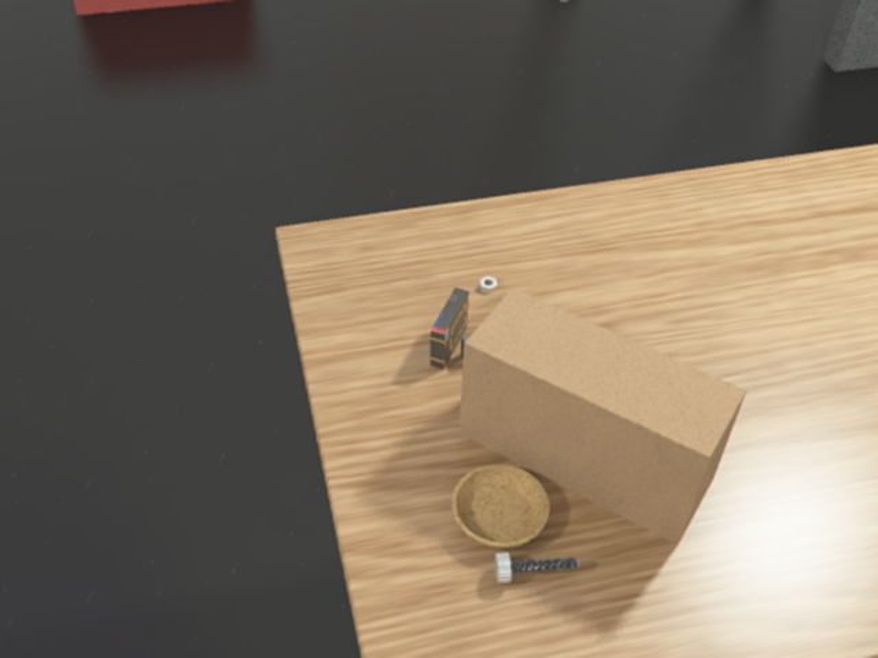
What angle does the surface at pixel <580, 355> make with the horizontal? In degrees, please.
0
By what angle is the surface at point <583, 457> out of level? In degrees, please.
90
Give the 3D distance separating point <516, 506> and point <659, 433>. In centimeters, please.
19
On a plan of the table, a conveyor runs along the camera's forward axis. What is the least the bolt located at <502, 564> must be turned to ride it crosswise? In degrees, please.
5
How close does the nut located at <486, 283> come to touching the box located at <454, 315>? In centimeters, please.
7
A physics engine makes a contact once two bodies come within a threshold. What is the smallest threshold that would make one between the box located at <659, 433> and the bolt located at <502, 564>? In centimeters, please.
8
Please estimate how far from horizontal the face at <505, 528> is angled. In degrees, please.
0
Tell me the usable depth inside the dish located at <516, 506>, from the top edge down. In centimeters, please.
2
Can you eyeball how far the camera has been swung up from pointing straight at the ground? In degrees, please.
44
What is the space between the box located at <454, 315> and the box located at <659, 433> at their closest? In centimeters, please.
6
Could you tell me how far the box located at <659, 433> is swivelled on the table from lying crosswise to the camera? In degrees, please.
32
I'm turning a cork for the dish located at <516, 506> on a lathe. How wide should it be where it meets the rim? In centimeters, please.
9
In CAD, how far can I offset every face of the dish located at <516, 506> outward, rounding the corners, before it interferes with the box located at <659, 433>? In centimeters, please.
2
